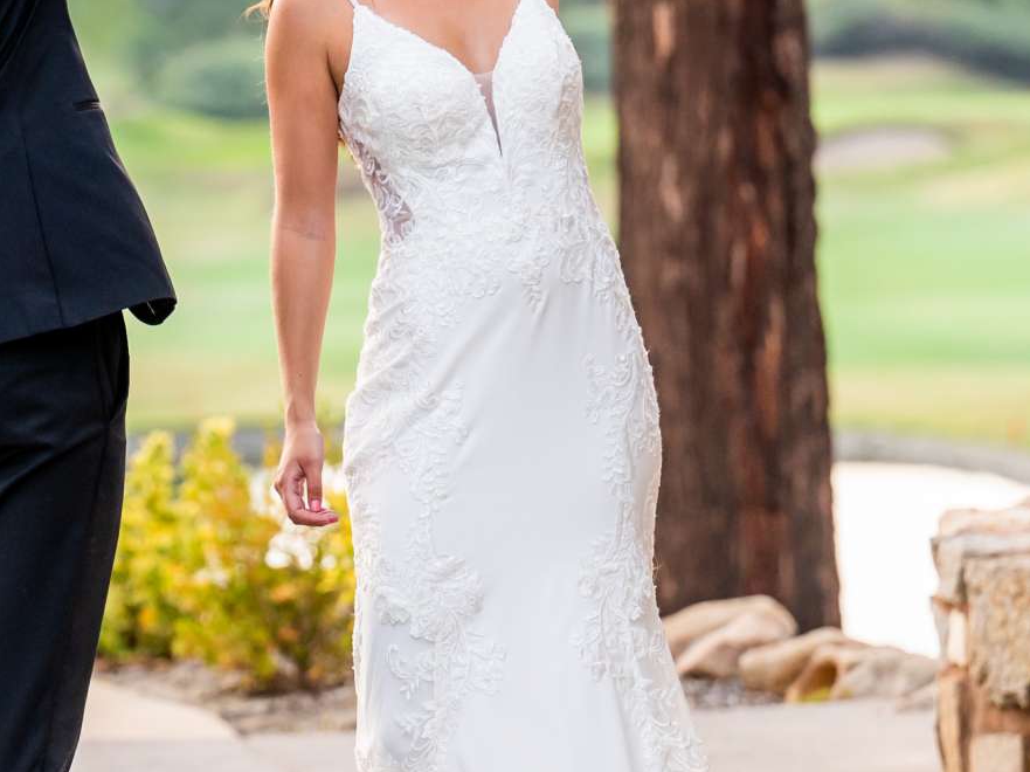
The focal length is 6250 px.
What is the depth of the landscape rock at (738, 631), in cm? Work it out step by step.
Endpoints: (674, 662), (796, 622)
Actual size ≈ 38.8 cm
Size in the image = √((796 - 674)² + (662 - 622)²) = 128 px
Depth = focal length · actual size / size in the image = 6250 · 38.8 / 128 = 1894.5 cm
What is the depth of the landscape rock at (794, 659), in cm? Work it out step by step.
Endpoints: (736, 671), (846, 638)
Actual size ≈ 33.7 cm
Size in the image = √((846 - 736)² + (671 - 638)²) = 115 px
Depth = focal length · actual size / size in the image = 6250 · 33.7 / 115 = 1831.5 cm
